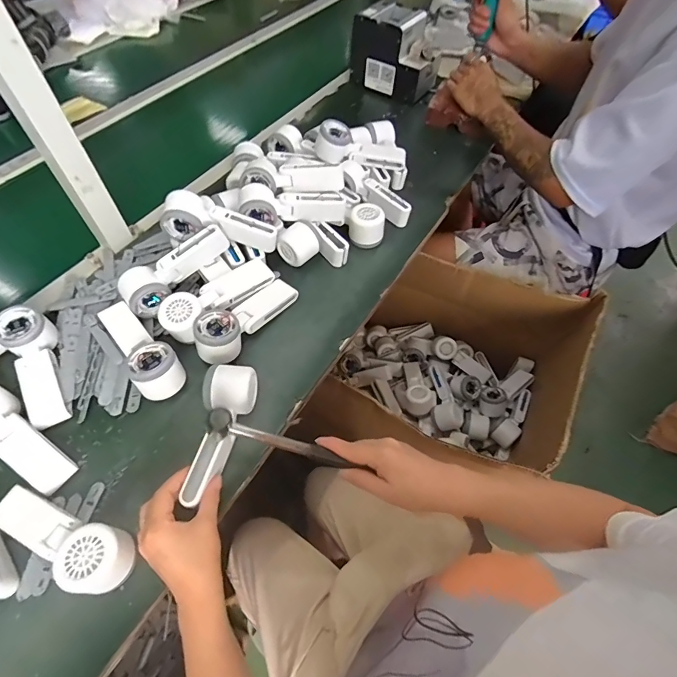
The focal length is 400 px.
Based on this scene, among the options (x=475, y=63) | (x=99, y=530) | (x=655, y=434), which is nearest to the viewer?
(x=99, y=530)

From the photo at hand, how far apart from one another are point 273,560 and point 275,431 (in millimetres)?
238

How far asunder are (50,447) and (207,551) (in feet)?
0.775

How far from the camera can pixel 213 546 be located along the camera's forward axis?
39.7 centimetres

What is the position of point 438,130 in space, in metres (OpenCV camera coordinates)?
(0.232, -0.479, 0.921)

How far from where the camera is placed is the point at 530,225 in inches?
37.96

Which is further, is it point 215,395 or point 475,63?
point 475,63

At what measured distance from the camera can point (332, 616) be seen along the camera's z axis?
52.5 cm

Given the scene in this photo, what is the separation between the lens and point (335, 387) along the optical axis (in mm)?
650

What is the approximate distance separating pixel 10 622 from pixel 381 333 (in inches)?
36.27

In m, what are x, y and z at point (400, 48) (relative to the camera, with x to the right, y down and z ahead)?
(0.138, -0.651, 0.897)

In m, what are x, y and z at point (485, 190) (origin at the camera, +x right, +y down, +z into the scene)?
(0.440, -0.443, 1.193)

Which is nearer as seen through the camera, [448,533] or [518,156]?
[448,533]

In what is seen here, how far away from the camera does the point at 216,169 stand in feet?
2.525

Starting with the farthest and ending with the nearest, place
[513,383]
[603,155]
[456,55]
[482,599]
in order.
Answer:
[456,55] → [513,383] → [603,155] → [482,599]

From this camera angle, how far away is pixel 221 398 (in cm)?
46.9

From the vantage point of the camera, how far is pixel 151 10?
3.943 ft

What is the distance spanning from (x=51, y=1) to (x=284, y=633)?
1.625m

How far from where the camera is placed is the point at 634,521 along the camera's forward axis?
0.330 metres

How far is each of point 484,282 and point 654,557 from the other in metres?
0.644

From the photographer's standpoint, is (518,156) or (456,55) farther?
(456,55)

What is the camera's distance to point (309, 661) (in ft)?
1.642

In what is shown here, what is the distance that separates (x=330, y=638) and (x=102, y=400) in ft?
1.380
